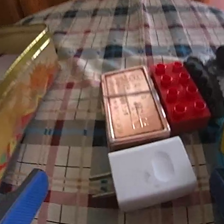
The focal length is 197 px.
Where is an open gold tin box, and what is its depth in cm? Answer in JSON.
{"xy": [21, 94], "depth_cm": 13.7}
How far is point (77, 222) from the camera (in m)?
0.110
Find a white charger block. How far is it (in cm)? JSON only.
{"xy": [153, 173], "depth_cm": 10.8}
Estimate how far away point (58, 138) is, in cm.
14.9
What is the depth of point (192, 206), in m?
0.113
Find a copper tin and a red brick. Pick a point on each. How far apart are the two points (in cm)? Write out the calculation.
Copper tin: at (134, 107), depth ≈ 14.3 cm
Red brick: at (180, 95), depth ≈ 14.6 cm
Gap in the image plane ≈ 3.7 cm
Depth gap = 14.6 − 14.3 = 0.3 cm
Distance = √(gap in the image plane² + depth gap²) = √(3.7² + 0.3²) = 3.7 cm
